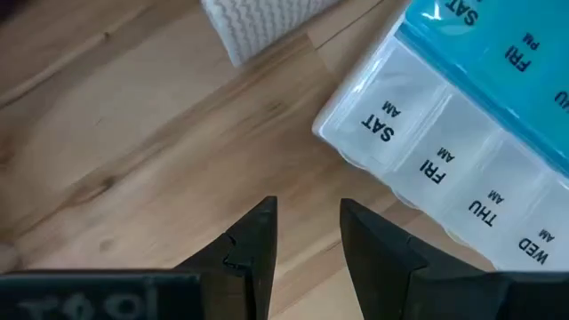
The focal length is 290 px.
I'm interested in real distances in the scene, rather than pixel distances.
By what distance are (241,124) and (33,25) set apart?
3.58 inches

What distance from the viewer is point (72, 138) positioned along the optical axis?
0.123 m

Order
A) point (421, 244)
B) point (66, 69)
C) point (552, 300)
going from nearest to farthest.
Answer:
point (552, 300) → point (421, 244) → point (66, 69)

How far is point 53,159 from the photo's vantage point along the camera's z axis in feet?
0.405

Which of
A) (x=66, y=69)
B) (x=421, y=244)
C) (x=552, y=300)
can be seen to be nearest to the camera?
(x=552, y=300)

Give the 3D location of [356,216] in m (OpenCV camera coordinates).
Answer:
(0.021, 0.016, 0.087)

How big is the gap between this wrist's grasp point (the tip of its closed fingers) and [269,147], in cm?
3.8

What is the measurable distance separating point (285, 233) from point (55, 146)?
0.108 m

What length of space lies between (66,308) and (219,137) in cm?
9.7

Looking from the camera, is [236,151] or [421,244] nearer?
[421,244]

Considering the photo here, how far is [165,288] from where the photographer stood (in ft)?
0.113

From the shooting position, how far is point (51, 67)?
11.8 centimetres

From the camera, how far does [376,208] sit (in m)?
0.139

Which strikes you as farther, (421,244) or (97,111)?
(97,111)

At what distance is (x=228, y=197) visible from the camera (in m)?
0.132

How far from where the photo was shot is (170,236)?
13.2 cm

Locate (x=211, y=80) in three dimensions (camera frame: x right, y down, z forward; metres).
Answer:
(-0.033, -0.035, 0.124)

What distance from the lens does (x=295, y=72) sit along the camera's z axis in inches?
4.98

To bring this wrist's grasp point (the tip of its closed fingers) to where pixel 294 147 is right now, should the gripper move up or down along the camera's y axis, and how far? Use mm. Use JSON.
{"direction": "up", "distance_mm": 26}

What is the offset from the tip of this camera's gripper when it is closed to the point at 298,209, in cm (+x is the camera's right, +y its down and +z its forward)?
(-0.5, 0.3, 2.6)

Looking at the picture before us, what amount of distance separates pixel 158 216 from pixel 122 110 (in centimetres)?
4.9

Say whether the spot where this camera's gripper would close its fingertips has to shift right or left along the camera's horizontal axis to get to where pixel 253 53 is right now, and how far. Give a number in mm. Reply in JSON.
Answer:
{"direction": "left", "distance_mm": 23}

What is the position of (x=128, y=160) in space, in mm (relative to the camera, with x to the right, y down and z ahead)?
(-70, -1, 126)

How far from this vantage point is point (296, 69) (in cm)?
12.6

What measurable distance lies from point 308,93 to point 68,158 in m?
0.109

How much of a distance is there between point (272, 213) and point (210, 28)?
8.3 cm

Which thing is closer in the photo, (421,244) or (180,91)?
(421,244)
